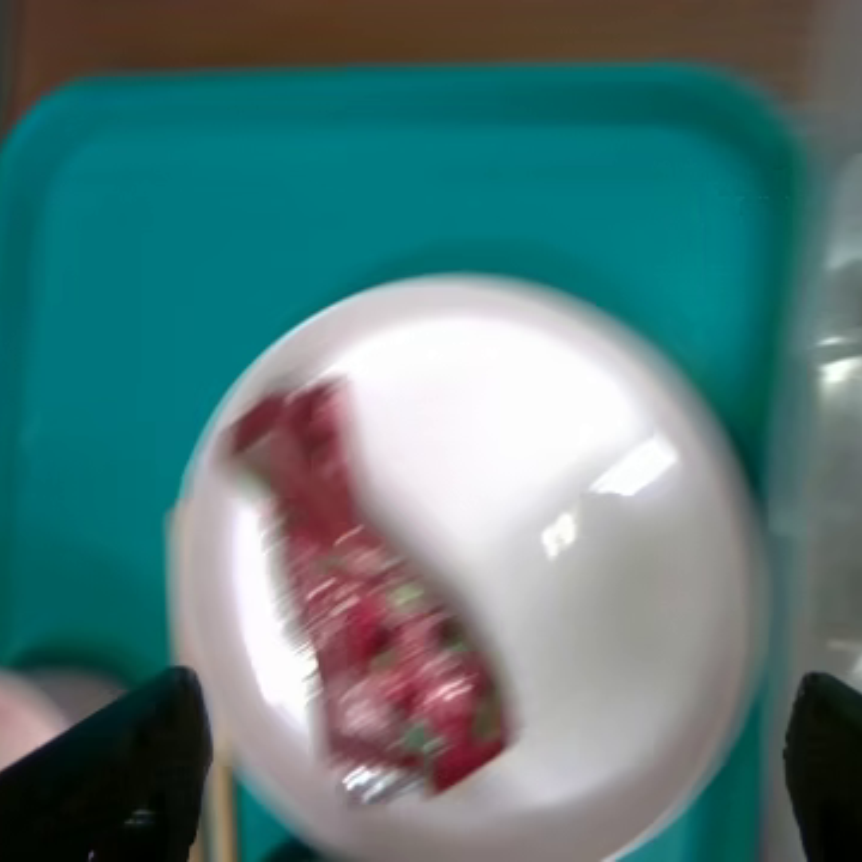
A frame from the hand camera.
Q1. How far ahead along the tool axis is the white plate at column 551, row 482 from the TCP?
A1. Approximately 14.3 cm.

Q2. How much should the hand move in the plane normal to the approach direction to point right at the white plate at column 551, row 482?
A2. It's 1.7 cm to the right and 4.6 cm down in the gripper's frame.

